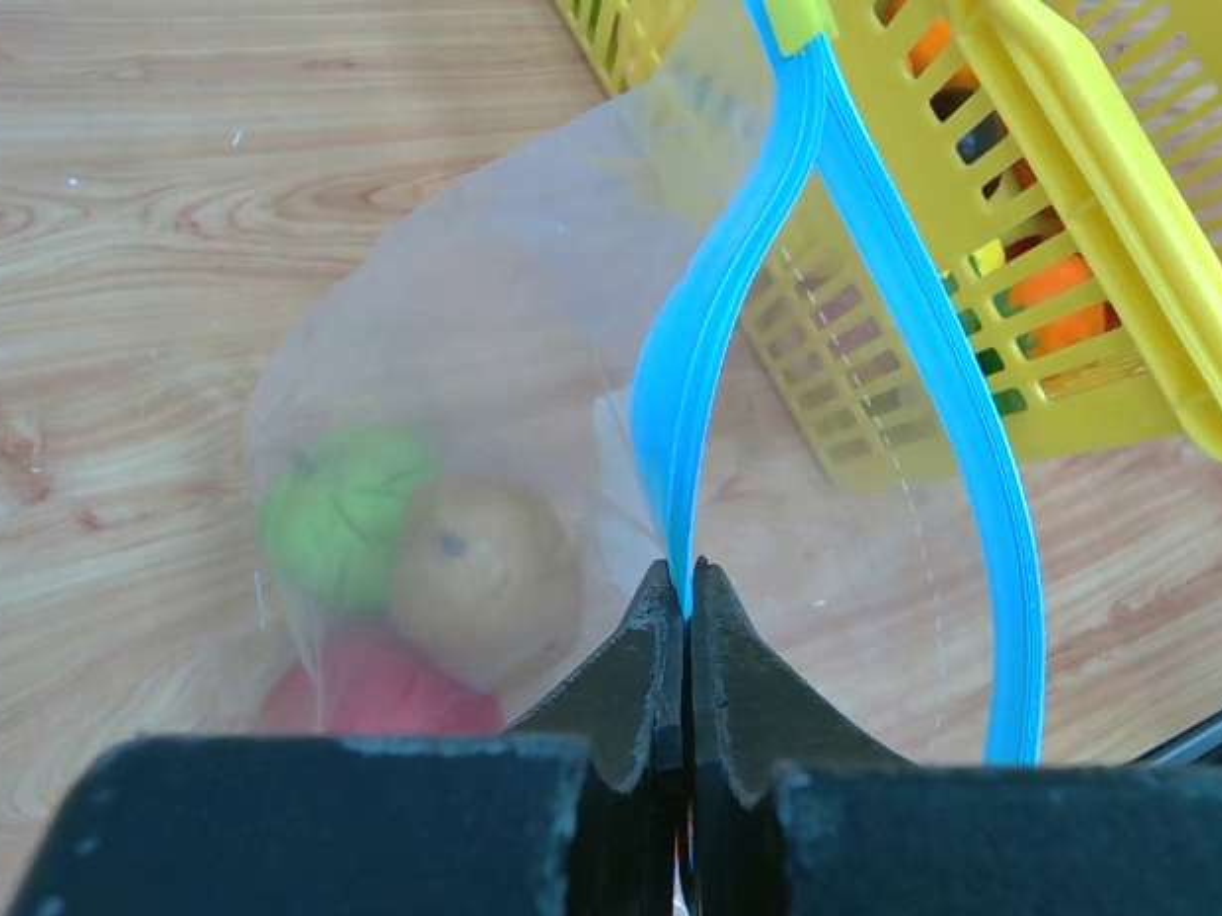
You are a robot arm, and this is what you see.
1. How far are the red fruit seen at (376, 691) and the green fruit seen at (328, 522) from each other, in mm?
67 millimeters
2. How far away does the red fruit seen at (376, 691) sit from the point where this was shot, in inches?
12.7 inches
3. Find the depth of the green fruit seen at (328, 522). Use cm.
32.4 centimeters
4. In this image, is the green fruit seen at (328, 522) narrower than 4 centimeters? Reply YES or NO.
NO
